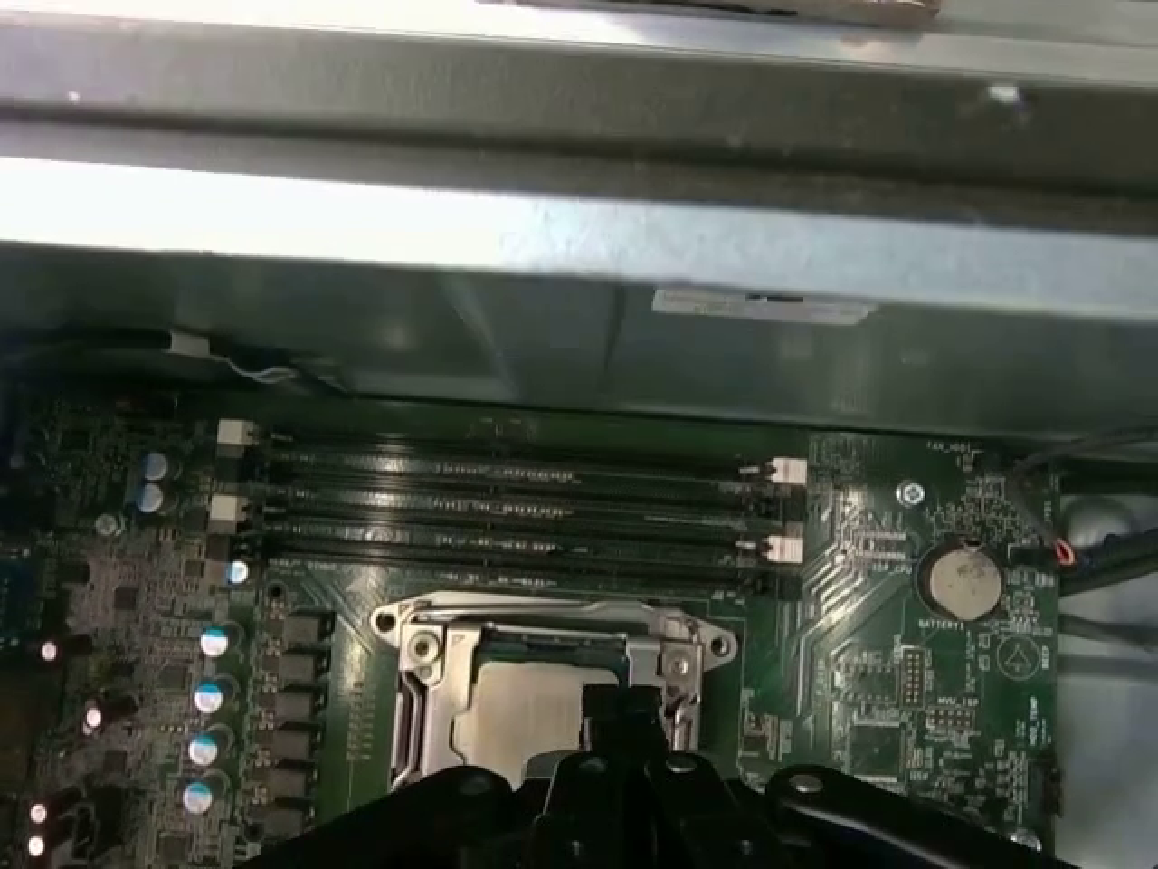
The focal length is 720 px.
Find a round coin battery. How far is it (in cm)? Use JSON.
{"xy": [959, 580], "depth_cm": 19.7}
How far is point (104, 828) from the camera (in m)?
0.19
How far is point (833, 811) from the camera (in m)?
0.10
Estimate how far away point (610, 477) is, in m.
0.20
